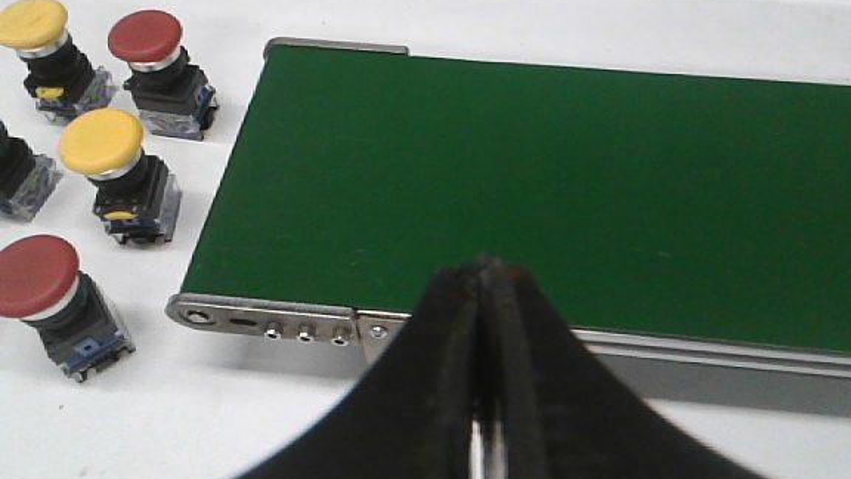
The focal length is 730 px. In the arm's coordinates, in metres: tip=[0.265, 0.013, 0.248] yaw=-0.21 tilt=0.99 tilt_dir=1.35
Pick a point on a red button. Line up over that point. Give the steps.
Red button: pixel (40, 262)
Spot straight below the gripper: below the image
Offset right in the image ≈ -0.173 m
Offset up in the image ≈ 0.101 m
Image right, in the arm's axes = (cos(yaw), sin(yaw)) = (cos(-0.21), sin(-0.21)) = (0.978, -0.208)
Image up, in the arm's axes = (-sin(yaw), cos(yaw)) = (0.208, 0.978)
Move = offset right × image right + offset up × image up = -0.173 × (0.978, -0.208) + 0.101 × (0.208, 0.978) = (-0.148, 0.135) m
New position = tip + move = (0.265, 0.013) + (-0.148, 0.135) = (0.117, 0.148) m
Length of the move = √((-0.148)² + 0.135²) = 0.200 m
Lined up before moving (within 0.02 m)? 0.200 ≥ 0.02, so no
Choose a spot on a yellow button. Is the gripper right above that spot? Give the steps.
Yellow button: pixel (99, 142)
Spot straight below the gripper: below the image
Offset right in the image ≈ -0.168 m
Offset up in the image ≈ 0.165 m
Image right, in the arm's axes = (cos(yaw), sin(yaw)) = (cos(-0.21), sin(-0.21)) = (0.978, -0.208)
Image up, in the arm's axes = (-sin(yaw), cos(yaw)) = (0.208, 0.978)
Move = offset right × image right + offset up × image up = -0.168 × (0.978, -0.208) + 0.165 × (0.208, 0.978) = (-0.130, 0.196) m
New position = tip + move = (0.265, 0.013) + (-0.130, 0.196) = (0.135, 0.209) m
Length of the move = √((-0.130)² + 0.196²) = 0.235 m
Lined up (within 0.02 m)? 0.235 ≥ 0.02, so no
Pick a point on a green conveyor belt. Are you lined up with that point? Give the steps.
Green conveyor belt: pixel (714, 209)
Spot straight below the gripper: below the image
Offset right in the image ≈ 0.121 m
Offset up in the image ≈ 0.138 m
Image right, in the arm's axes = (cos(yaw), sin(yaw)) = (cos(-0.21), sin(-0.21)) = (0.978, -0.208)
Image up, in the arm's axes = (-sin(yaw), cos(yaw)) = (0.208, 0.978)
Move = offset right × image right + offset up × image up = 0.121 × (0.978, -0.208) + 0.138 × (0.208, 0.978) = (0.147, 0.110) m
New position = tip + move = (0.265, 0.013) + (0.147, 0.110) = (0.412, 0.123) m
Length of the move = √(0.147² + 0.110²) = 0.184 m
Lined up (within 0.02 m)? 0.184 ≥ 0.02, so no
